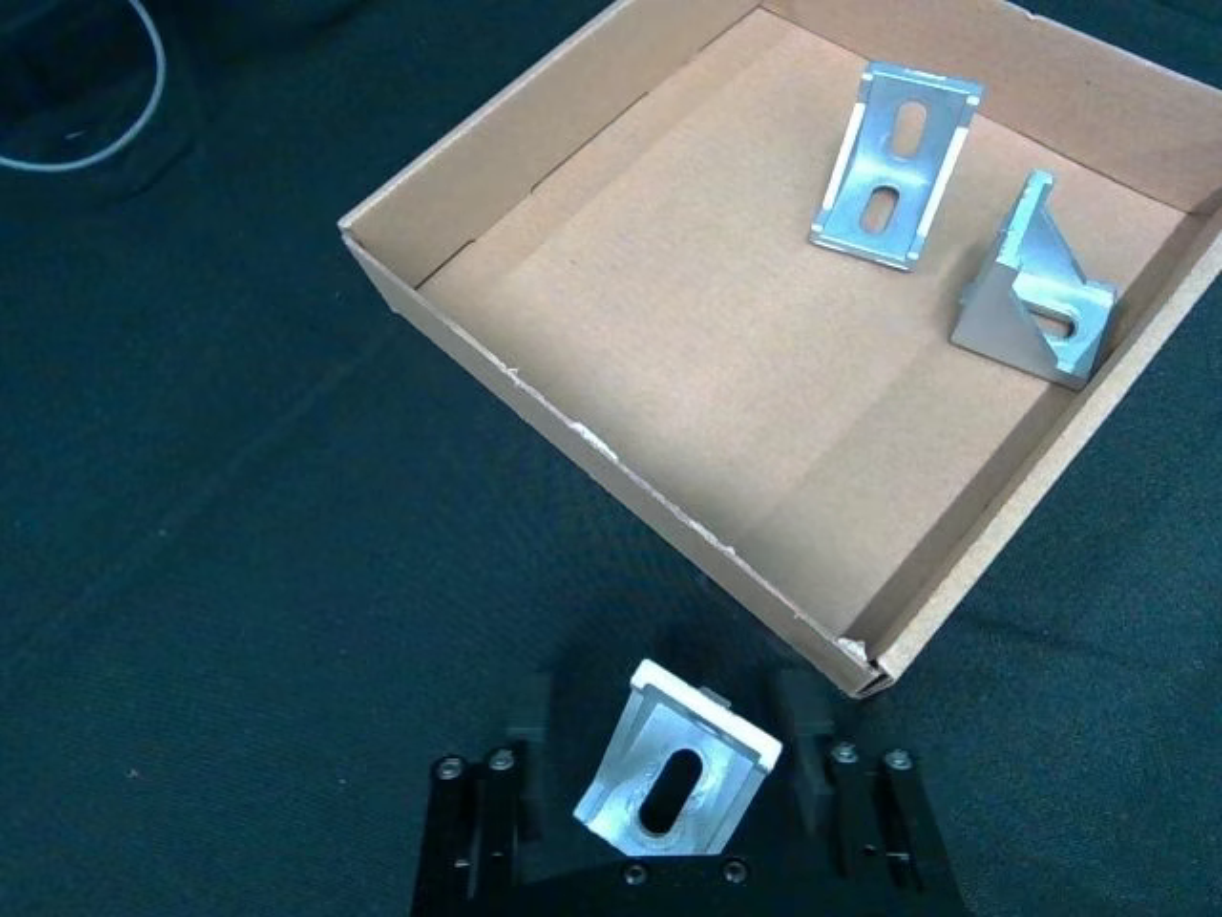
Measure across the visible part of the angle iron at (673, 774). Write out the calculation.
Real size ≈ 3.5 cm
Opposite edges: (609, 742), (743, 811)
Apparent size = √((743 − 609)² + (811 − 742)²) = 151 px
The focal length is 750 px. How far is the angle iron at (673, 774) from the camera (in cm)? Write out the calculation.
Distance from the camera = focal length × real size / apparent size = 750 × 3.5 / 151 = 17.4 cm
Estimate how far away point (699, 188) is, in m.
0.271
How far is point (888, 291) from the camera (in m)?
0.245
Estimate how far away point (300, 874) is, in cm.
19.4
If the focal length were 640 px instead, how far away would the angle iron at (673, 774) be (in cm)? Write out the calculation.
Distance from the camera = focal length × real size / apparent size = 640 × 3.5 / 151 = 14.8 cm
